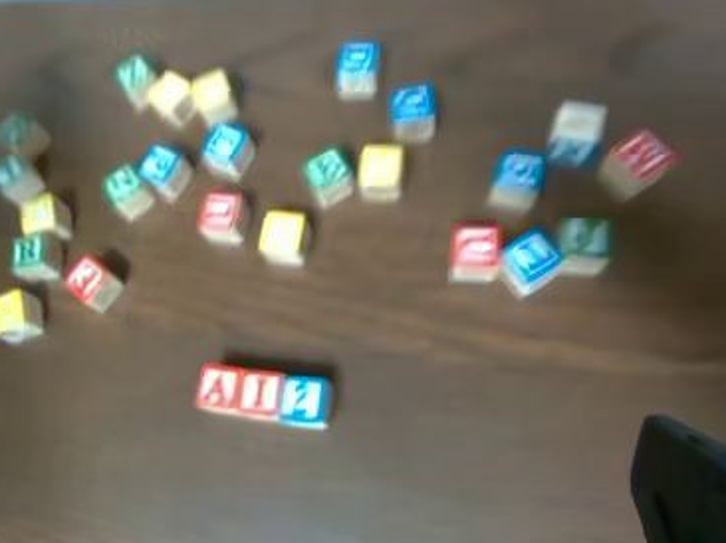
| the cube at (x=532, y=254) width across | 4.0 cm |
